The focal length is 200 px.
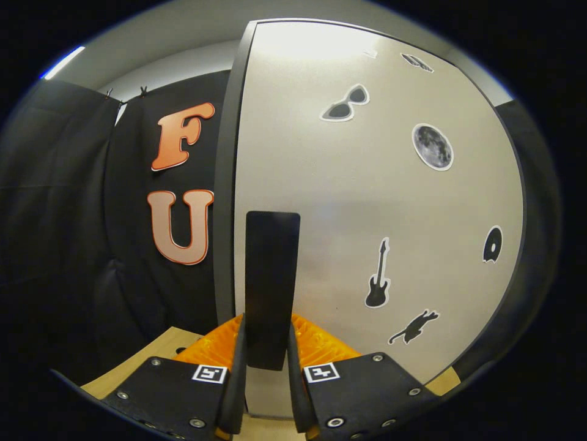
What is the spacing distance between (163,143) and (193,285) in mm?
725

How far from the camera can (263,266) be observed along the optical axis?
0.115 metres

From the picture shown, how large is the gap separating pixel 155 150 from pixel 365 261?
3.051 feet

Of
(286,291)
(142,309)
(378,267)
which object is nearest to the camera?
(286,291)

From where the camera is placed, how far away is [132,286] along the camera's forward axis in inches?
24.76

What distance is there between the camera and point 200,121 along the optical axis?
67.3 centimetres

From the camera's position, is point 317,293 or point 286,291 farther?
point 317,293

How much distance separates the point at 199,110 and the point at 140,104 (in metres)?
0.463

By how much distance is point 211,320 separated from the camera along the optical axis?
709mm

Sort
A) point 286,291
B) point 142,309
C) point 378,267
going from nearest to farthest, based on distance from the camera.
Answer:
point 286,291
point 378,267
point 142,309

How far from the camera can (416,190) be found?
15.2 centimetres

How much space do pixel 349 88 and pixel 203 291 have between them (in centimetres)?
85.4

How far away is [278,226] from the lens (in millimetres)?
113

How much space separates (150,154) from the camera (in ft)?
2.168

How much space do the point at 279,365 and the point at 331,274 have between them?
97mm

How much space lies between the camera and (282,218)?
0.113 m

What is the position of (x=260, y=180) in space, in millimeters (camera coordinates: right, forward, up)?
(-27, 163, 38)

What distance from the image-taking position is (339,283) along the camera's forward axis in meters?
0.160

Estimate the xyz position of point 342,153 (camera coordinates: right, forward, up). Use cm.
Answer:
(4.4, 15.8, 6.5)

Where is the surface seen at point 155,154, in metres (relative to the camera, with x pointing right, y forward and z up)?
(-0.599, 0.663, 0.343)

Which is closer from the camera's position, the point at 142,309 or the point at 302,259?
the point at 302,259

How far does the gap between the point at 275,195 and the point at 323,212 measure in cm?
4.3

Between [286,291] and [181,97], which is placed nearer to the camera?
[286,291]
